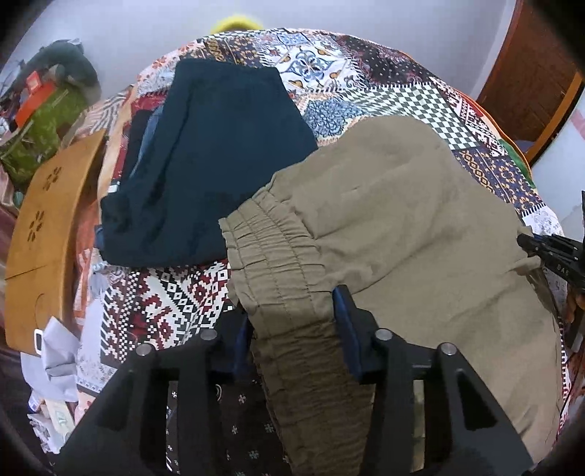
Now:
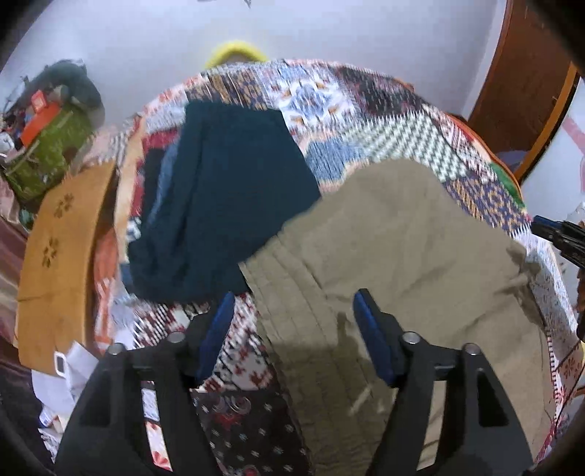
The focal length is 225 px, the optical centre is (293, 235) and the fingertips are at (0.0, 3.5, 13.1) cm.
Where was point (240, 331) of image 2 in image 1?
[218, 301]
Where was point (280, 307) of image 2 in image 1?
[262, 266]
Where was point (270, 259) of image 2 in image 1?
[255, 211]
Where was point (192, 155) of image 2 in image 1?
[179, 111]
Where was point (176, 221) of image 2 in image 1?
[154, 176]
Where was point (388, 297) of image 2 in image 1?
[393, 259]
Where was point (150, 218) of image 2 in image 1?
[130, 177]
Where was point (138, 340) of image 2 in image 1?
[108, 311]
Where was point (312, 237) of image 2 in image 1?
[305, 186]
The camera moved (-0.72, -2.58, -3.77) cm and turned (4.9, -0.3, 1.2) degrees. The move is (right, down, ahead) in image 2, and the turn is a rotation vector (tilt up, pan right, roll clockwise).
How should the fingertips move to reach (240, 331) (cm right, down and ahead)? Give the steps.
Match in image 1: (218, 301)
Lens distortion: small
With the camera's turn undone = (218, 301) rotated by (-4.9, 0.3, -1.2) degrees = (219, 324)
Disparity in x = 219 - 240 = -21 px
Pixels from centre = 219 - 293 = -74 px
Depth = (focal length * move right - pixels from centre * move ahead) / disparity = (225 * (-0.72) - (-74) * (-3.77)) / (-21) = (-162 - 278.98) / (-21) = -440.98 / (-21) = 21.0 cm
Right of the camera: about -5.4 cm
Down from the camera: about 9.7 cm
Offset = (right, down, depth) - fingertips = (-5.4, 9.7, 21.0) - (0.0, 3.5, 13.1) = (-5.4, 6.2, 7.9) cm
Between the fingers? no
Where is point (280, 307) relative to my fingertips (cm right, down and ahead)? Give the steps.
Match in image 1: (262, 266)
Lens distortion: too large to triangulate
Depth: about 16.7 cm
Right of the camera: about -1.0 cm
Down from the camera: about 5.5 cm
Offset = (right, down, depth) - fingertips = (-1.0, 5.5, 16.7) - (0.0, 3.5, 13.1) = (-1.0, 2.0, 3.6) cm
Between the fingers? no
